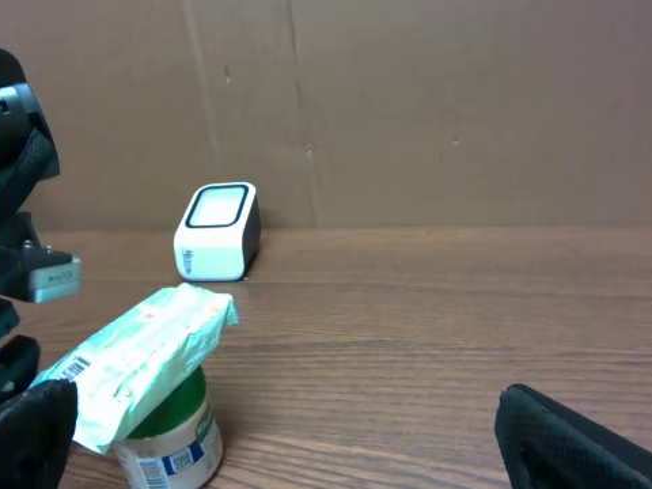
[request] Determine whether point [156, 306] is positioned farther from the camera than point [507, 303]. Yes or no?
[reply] No
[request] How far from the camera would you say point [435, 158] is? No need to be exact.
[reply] 579 millimeters
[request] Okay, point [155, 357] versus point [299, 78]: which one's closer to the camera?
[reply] Point [155, 357]
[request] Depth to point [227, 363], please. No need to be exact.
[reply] 394 millimeters
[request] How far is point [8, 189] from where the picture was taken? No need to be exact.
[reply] 203 millimeters
